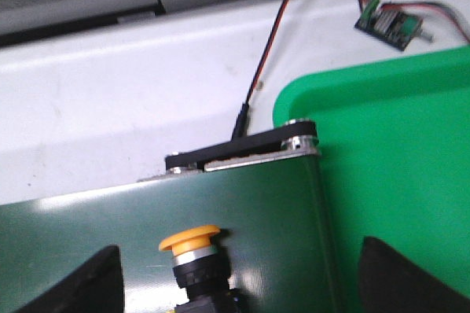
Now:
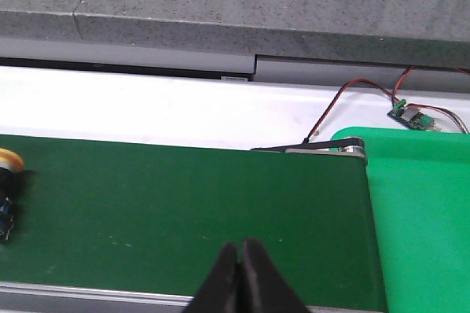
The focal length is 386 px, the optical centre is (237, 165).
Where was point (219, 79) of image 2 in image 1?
[116, 23]
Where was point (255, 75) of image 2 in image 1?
[163, 4]
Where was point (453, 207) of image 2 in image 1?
[452, 163]
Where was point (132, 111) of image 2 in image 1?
[12, 111]
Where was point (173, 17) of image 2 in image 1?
out of view
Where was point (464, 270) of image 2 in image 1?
[469, 257]
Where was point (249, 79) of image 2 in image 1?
[157, 12]
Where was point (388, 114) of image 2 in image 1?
[356, 26]
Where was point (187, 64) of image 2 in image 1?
[63, 16]
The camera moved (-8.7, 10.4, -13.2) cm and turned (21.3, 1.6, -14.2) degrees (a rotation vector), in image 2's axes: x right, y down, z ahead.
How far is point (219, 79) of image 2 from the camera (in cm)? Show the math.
Match in image 1: (116, 23)
Lens distortion: small
Without the rotation = (116, 23) rotated by (-21.3, -1.6, 14.2) degrees = (133, 146)
Shift in x = 133 − 219 = -86 px
Pixels from centre = 133 − 237 = -104 px
Depth = (focal length × move right − pixels from centre × move ahead) / shift = (386 × (-8.7) − (-104) × (-13.2)) / (-86) = (-3358.2 − 1372.8) / (-86) = -4731 / (-86) = 55.0 cm
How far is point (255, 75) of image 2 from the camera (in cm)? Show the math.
Match in image 1: (163, 4)
Lens distortion: small
Without the rotation = (163, 4) rotated by (-21.3, -1.6, 14.2) degrees = (180, 141)
Shift in x = 180 − 255 = -75 px
Pixels from centre = 180 − 237 = -57 px
Depth = (focal length × move right − pixels from centre × move ahead) / shift = (386 × (-8.7) − (-57) × (-13.2)) / (-75) = (-3358.2 − 752.4) / (-75) = -4110.6 / (-75) = 54.8 cm
